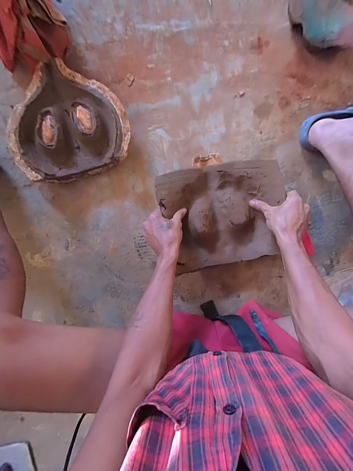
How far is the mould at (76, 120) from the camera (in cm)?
49.4
